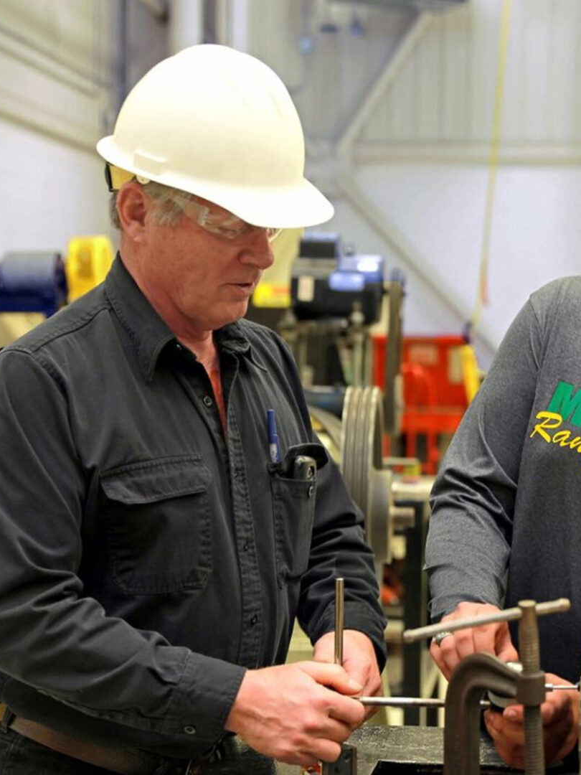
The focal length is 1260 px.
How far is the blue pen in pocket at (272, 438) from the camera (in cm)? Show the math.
Endpoints: (270, 410), (276, 465)
Actual span ≈ 6.2 cm
Apparent span = √((276 - 270)² + (465 - 410)²) = 55 px
Depth = focal length · actual span / apparent span = 1260 · 6.2 / 55 = 142.0 cm
